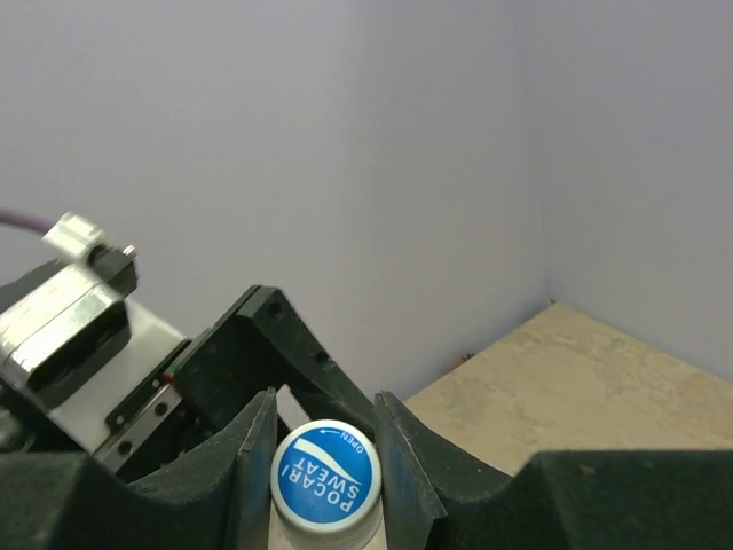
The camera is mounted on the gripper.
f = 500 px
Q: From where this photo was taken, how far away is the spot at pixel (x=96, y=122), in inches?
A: 22.2
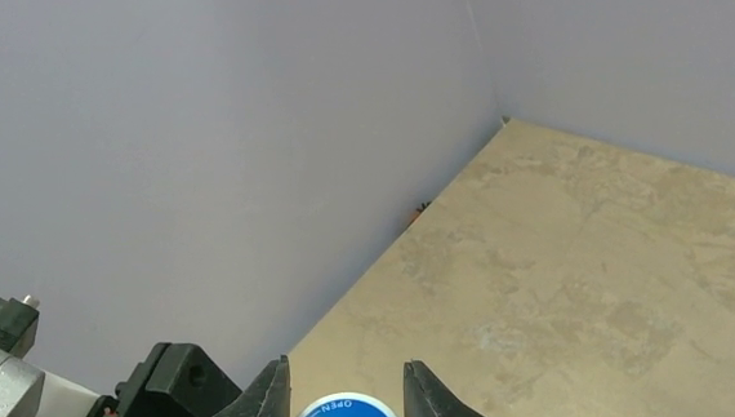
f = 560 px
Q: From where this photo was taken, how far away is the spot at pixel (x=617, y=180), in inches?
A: 30.0
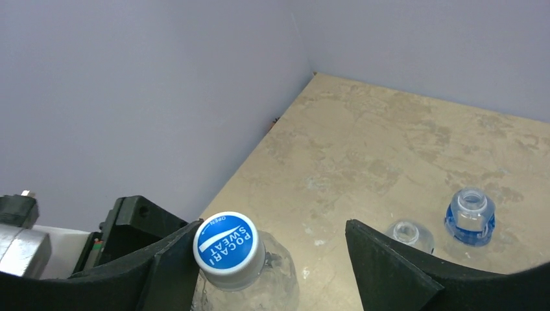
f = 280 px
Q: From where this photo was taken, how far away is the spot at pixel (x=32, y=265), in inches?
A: 4.7
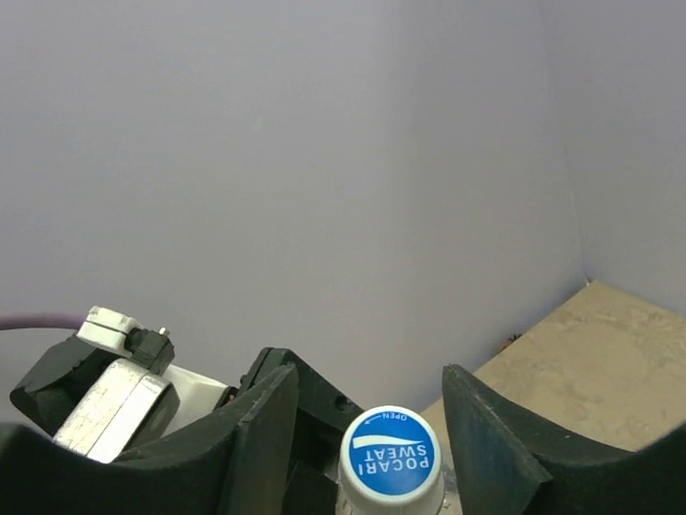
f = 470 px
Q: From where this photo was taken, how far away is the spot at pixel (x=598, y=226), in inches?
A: 33.0
